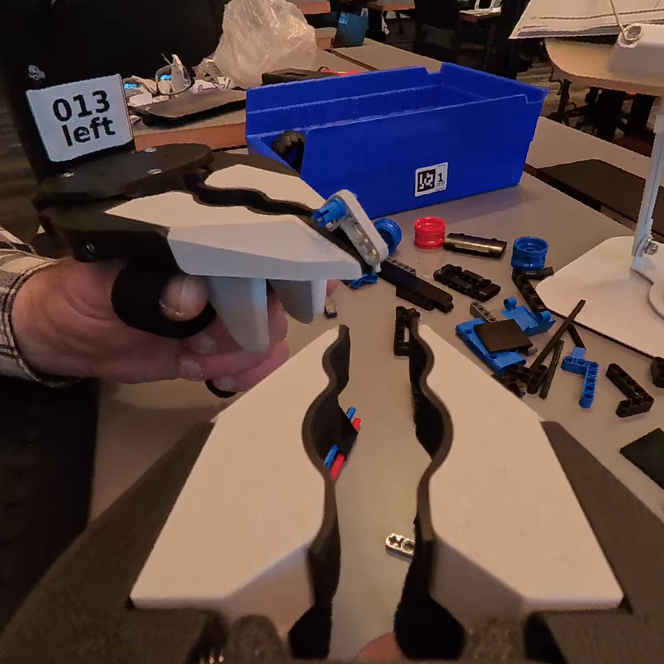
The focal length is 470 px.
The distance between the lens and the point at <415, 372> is five inches.
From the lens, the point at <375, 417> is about twelve inches away.
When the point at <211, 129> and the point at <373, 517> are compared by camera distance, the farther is the point at <211, 129>.
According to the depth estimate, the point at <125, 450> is eleven inches from the camera.
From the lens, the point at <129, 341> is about ten inches away.
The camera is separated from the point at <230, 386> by ten inches.
